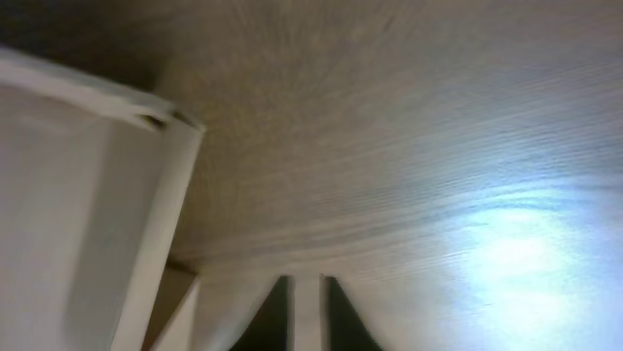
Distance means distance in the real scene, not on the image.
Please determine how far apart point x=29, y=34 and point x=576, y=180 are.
Around 34.2 cm

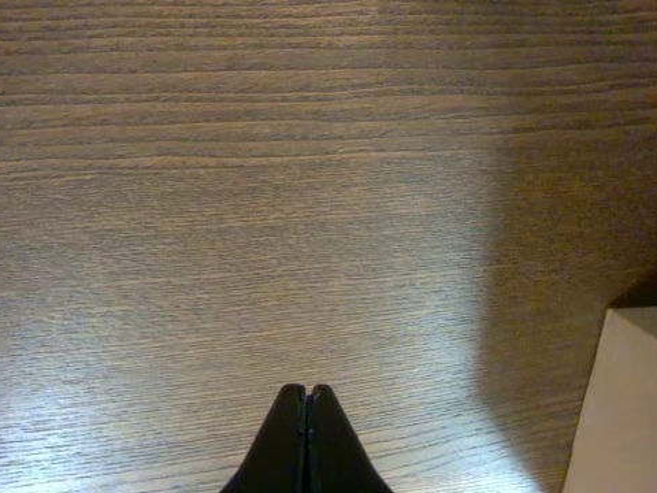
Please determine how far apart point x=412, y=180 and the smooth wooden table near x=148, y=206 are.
Around 10.7 cm

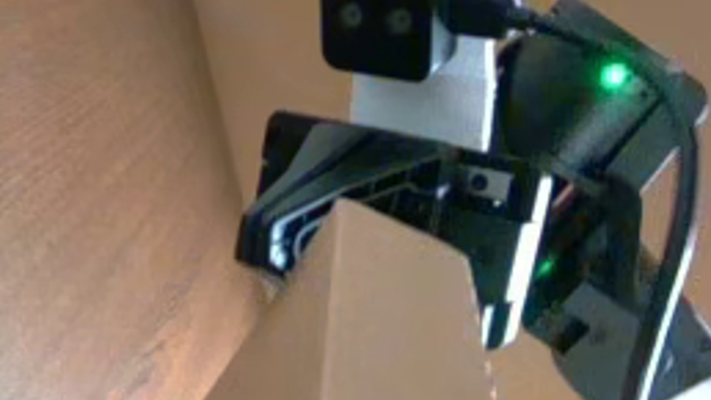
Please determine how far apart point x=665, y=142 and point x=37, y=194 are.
Around 31.4 cm

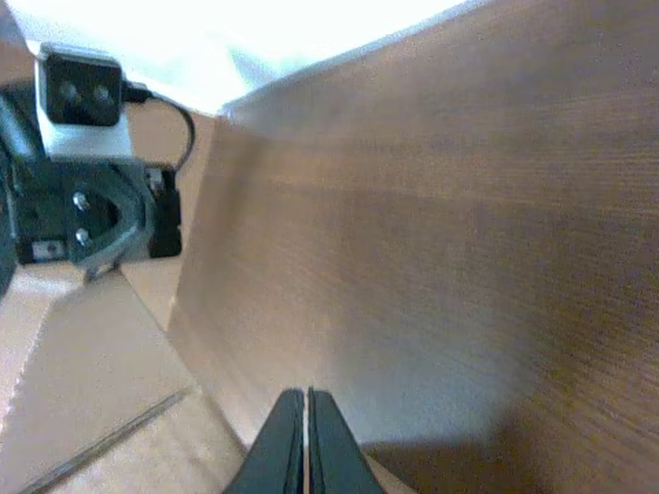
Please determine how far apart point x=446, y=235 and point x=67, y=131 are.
Around 24.9 cm

